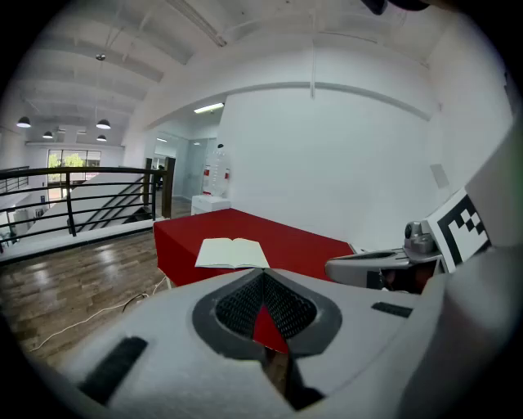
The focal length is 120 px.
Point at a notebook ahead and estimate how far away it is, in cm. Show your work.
Location: (231, 254)
Endpoints: (198, 253), (264, 253)
Size in pixels = 264 − 198 = 66 px
Actual size ≈ 29.9 cm
Depth = focal length × actual size / size in pixels = 120 × 29.9 / 66 = 54.4 cm
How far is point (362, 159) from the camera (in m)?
0.81
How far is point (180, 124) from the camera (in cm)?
381.5
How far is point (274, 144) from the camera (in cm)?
109.2
